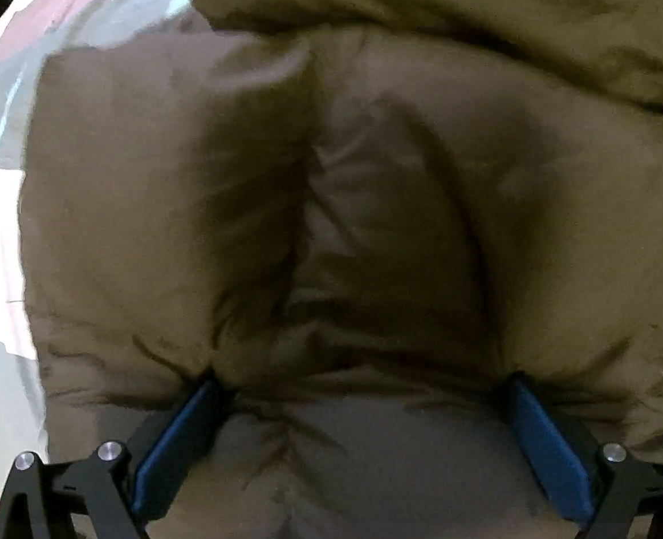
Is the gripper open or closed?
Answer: Open
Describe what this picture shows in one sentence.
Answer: A gripper with blue-padded fingers is held over a puffy, dark olive-brown padded item lying on a pale, multicoloured surface.
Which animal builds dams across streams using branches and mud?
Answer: The beaver builds dams from branches and mud.
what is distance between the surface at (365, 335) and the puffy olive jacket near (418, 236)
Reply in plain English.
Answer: Somewhere around 31 millimeters.
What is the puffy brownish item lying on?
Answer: It is lying on a pale, multicoloured surface that looks like fabric.
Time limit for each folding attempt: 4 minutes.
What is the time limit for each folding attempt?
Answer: 4 minutes
